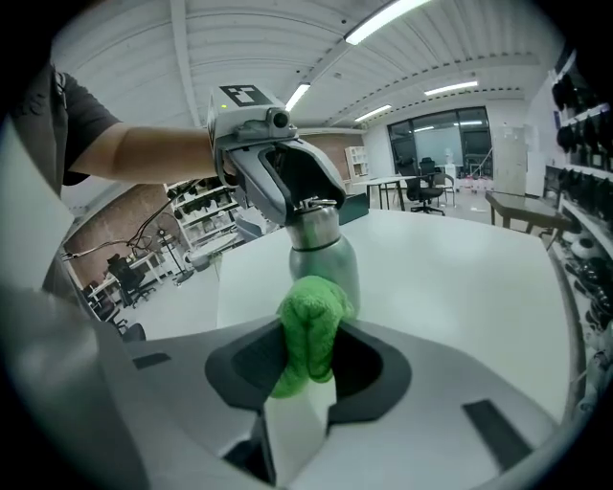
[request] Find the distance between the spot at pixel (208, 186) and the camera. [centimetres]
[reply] approx. 269.0 centimetres
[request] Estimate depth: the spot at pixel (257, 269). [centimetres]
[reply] approx. 35.8 centimetres
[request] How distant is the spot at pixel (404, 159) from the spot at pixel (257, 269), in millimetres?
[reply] approx. 2936 millimetres
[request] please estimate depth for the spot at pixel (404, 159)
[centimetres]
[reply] approx. 206.0 centimetres
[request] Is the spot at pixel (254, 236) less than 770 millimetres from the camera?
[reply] nope
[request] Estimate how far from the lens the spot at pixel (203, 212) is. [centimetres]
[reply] approx. 279.7 centimetres
